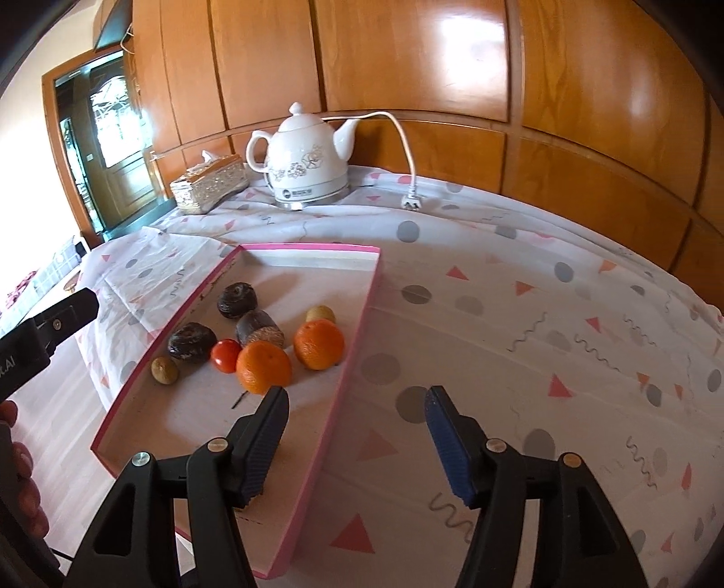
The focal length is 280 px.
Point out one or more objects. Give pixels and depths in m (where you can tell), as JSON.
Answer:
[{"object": "cloth-covered table", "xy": [521, 290], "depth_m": 0.272}, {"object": "pink-edged tray", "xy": [358, 317]}]

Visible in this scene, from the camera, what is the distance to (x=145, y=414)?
184mm

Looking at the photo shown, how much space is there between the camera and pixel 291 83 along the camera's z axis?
1.464 ft

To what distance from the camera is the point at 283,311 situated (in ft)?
0.86

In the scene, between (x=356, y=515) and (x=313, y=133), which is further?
(x=313, y=133)

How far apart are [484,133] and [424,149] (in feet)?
0.38

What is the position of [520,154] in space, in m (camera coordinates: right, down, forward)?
(0.265, -0.261, 0.337)

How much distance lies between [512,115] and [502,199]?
14.9 cm

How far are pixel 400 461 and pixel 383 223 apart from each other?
11.22 inches

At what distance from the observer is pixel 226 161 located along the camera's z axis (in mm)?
536

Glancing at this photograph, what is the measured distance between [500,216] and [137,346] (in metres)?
0.53

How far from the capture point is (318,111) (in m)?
0.47

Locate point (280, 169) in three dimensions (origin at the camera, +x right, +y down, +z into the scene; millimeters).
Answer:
(-128, -247, 413)

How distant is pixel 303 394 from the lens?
0.648 feet

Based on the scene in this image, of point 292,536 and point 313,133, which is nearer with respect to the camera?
point 292,536

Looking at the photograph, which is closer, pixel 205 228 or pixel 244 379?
pixel 244 379

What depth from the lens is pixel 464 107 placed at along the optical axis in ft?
1.09

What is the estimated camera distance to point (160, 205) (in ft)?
2.29
